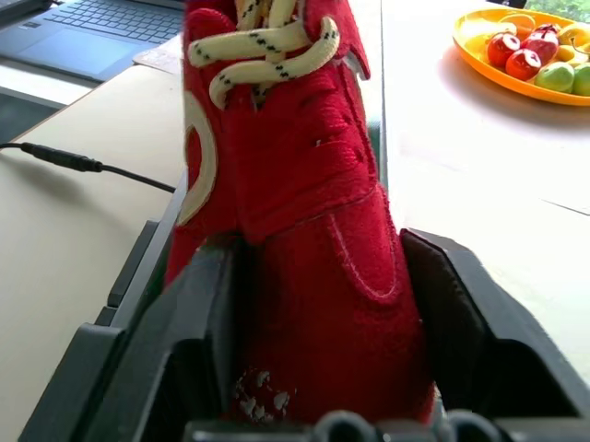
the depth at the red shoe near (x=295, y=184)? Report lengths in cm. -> 8.1 cm
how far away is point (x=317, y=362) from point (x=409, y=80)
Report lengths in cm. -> 34.5 cm
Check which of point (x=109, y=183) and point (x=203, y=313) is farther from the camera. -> Point (x=109, y=183)
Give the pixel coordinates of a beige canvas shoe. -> This image doesn't seem to have a beige canvas shoe in it.
